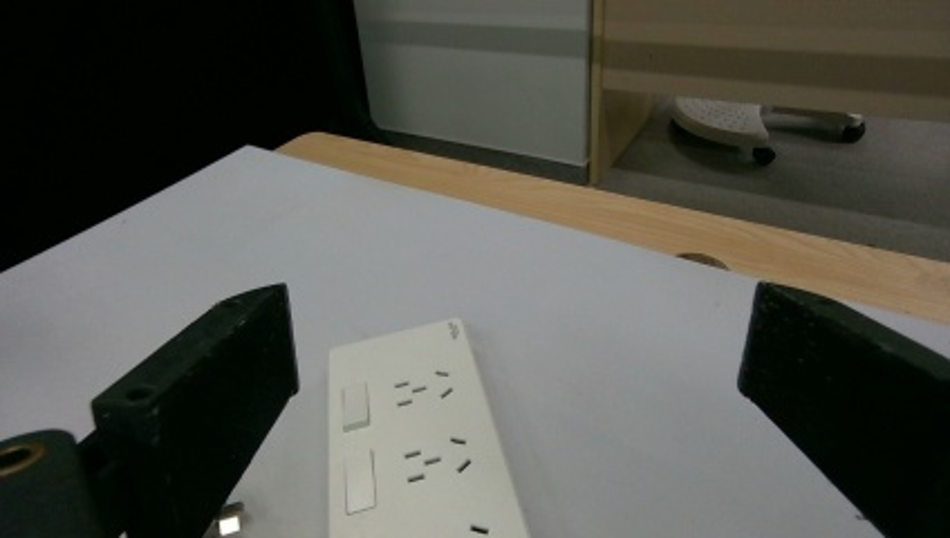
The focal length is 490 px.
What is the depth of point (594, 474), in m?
0.245
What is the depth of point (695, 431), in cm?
25.6
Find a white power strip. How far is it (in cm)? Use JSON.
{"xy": [420, 478], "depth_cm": 22.9}
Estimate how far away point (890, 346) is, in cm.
6.8
